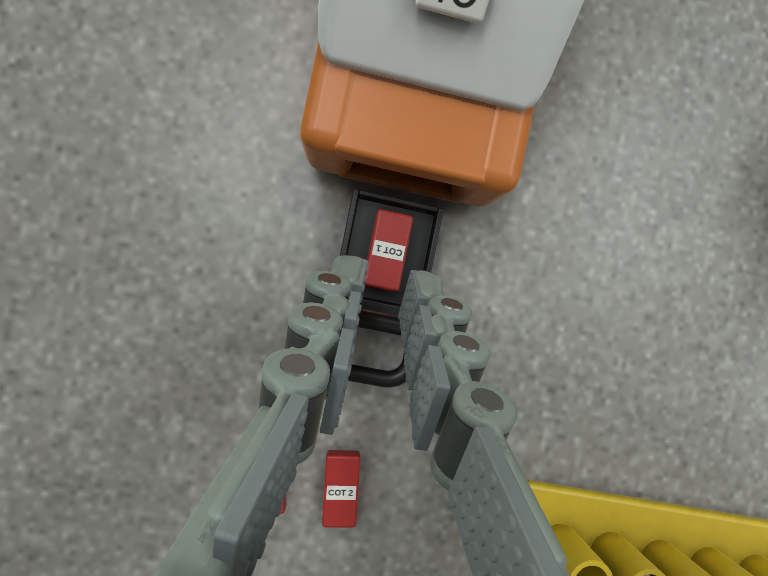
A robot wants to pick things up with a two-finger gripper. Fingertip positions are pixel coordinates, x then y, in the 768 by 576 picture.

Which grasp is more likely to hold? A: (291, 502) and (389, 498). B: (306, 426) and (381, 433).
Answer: A

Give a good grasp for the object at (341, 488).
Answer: [[304, 485], [379, 484]]

